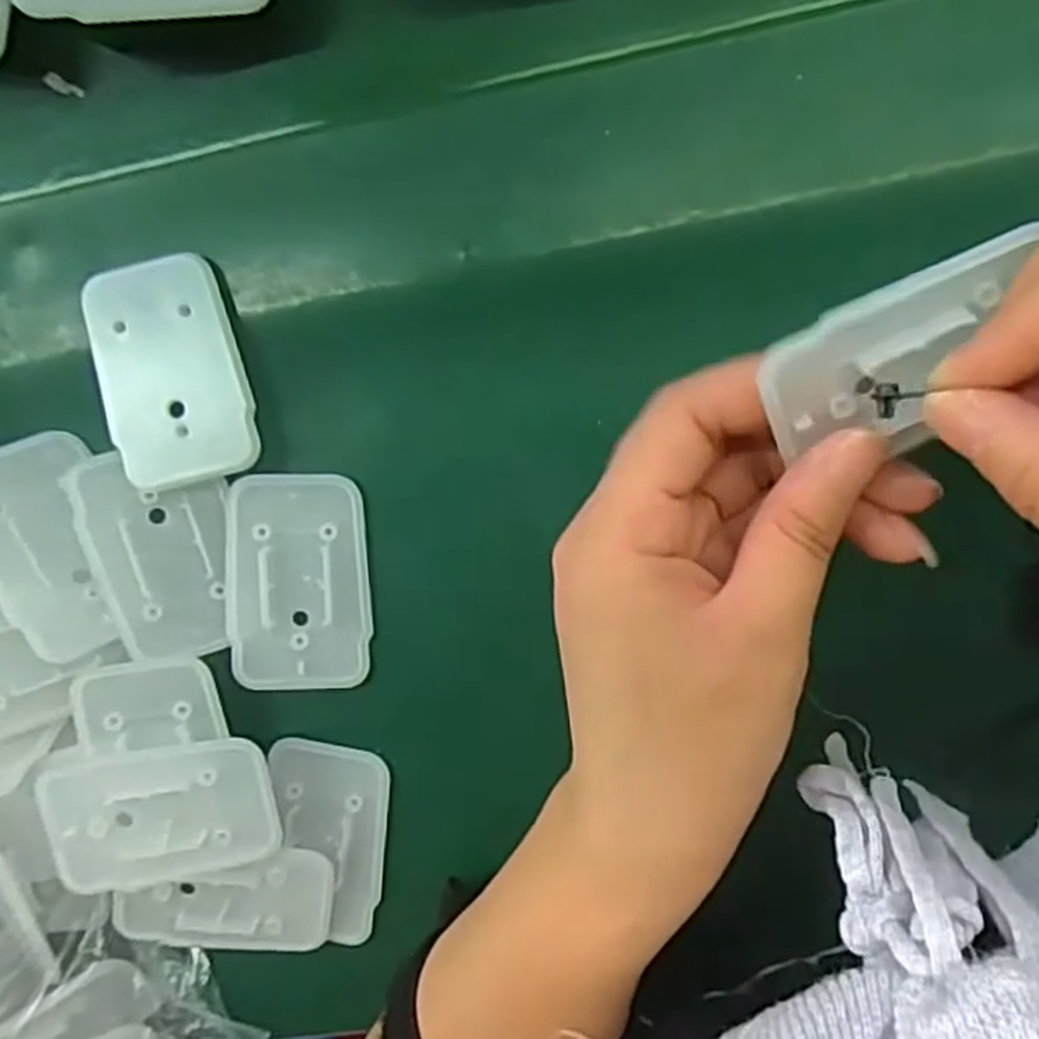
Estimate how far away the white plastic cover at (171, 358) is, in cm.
27.6
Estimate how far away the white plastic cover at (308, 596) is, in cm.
28.8
